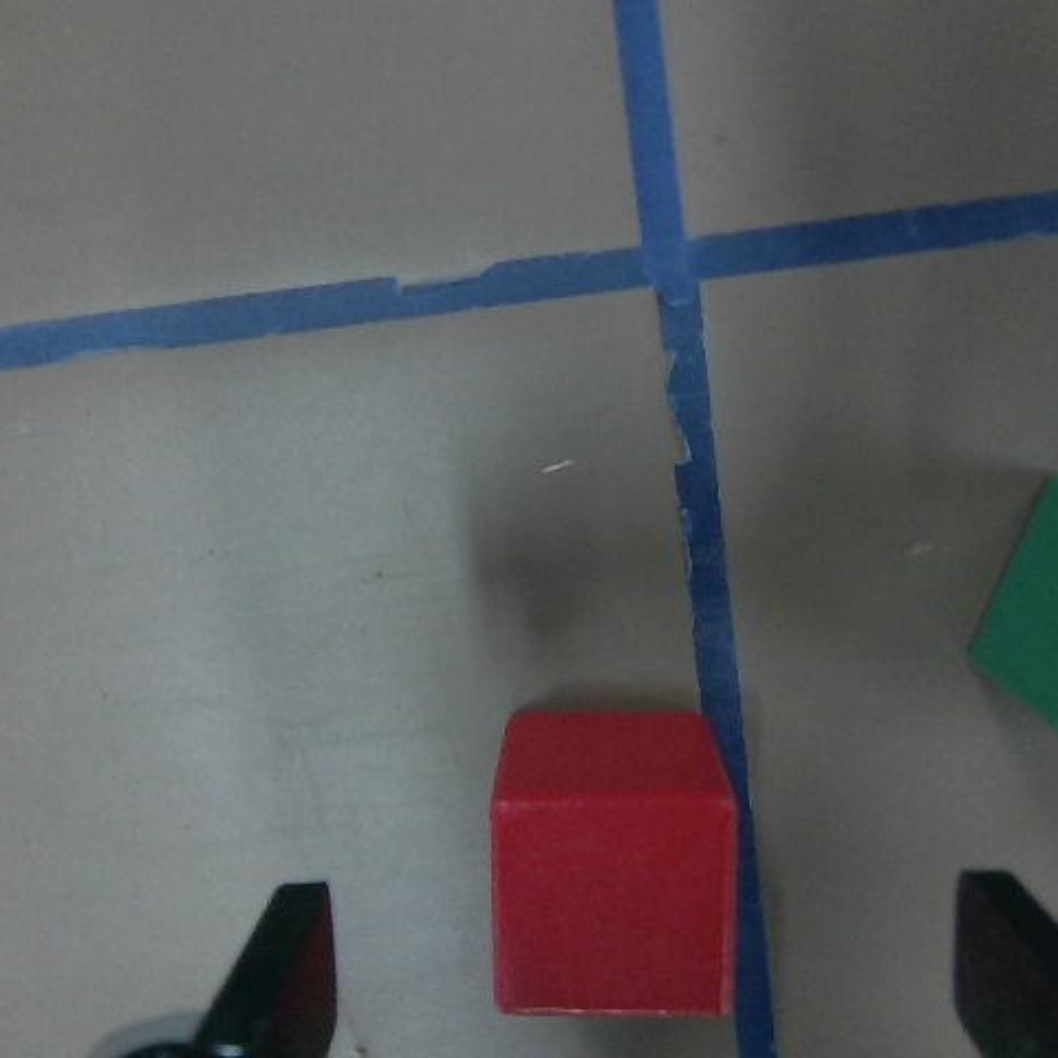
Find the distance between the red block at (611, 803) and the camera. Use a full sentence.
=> The camera sees the red block at (611, 803) at a depth of 0.204 metres.
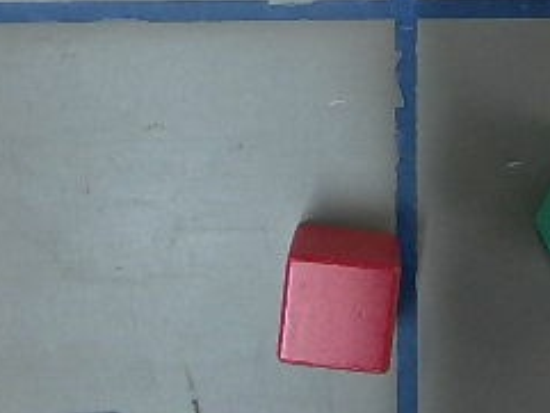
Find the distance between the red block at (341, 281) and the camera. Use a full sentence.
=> The camera sees the red block at (341, 281) at a depth of 0.453 metres.
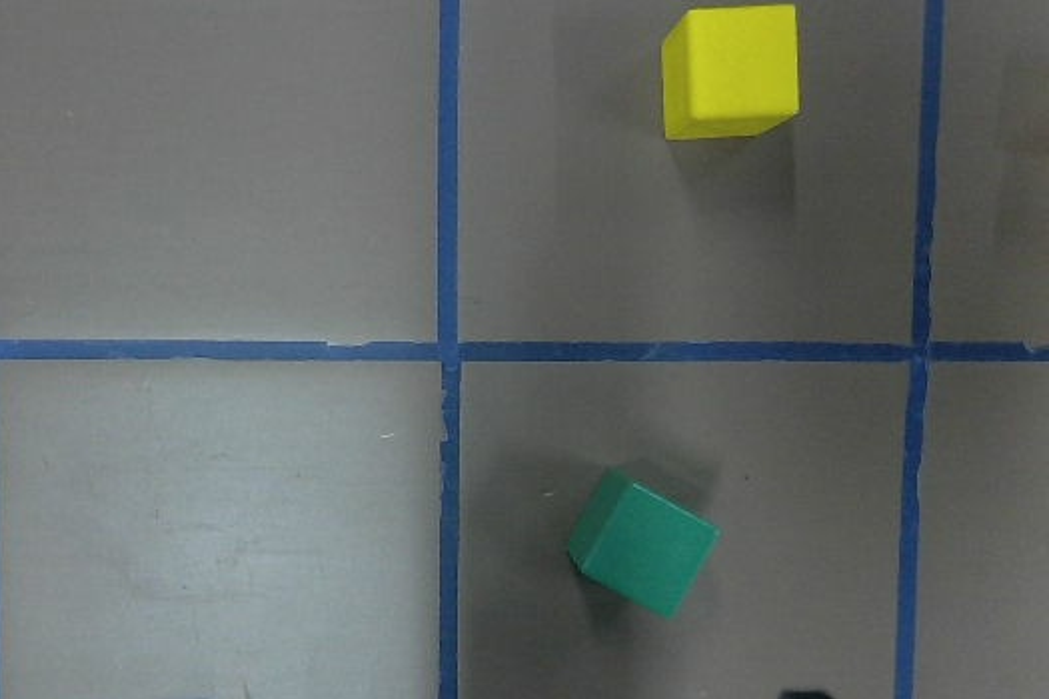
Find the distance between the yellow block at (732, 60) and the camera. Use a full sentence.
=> The camera sees the yellow block at (732, 60) at a depth of 0.418 metres.
